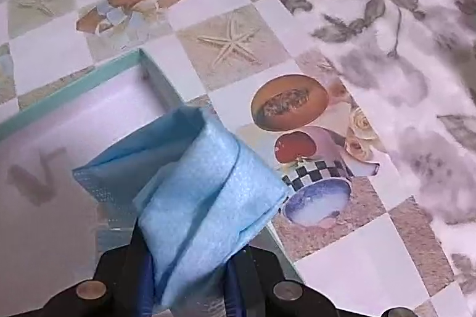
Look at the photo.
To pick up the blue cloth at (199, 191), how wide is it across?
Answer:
About 3.8 centimeters across.
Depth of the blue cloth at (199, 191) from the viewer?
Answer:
10.0 centimeters.
